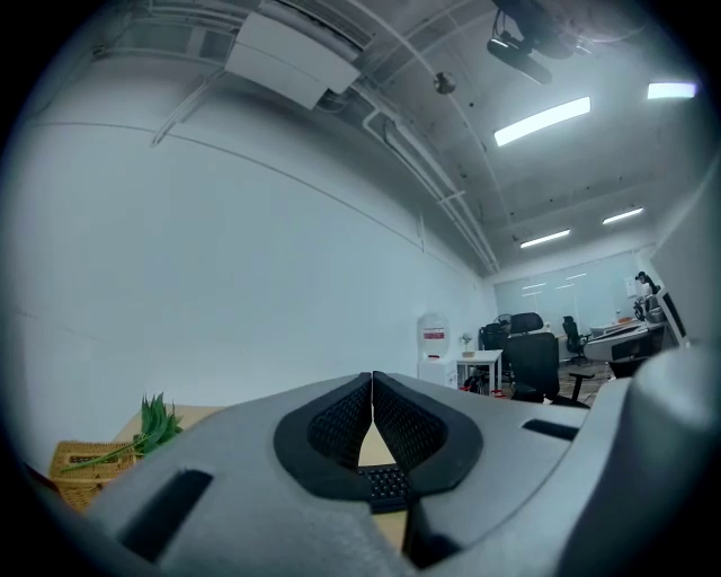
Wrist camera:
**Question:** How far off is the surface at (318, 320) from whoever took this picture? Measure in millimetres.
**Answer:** 945

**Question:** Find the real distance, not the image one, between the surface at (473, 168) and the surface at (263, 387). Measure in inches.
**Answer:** 128.1

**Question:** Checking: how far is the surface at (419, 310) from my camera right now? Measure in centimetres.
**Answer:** 159.8

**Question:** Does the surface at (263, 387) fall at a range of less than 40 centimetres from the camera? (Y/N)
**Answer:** N

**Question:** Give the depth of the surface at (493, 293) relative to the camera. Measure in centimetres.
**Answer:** 341.6

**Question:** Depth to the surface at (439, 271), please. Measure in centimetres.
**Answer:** 203.7

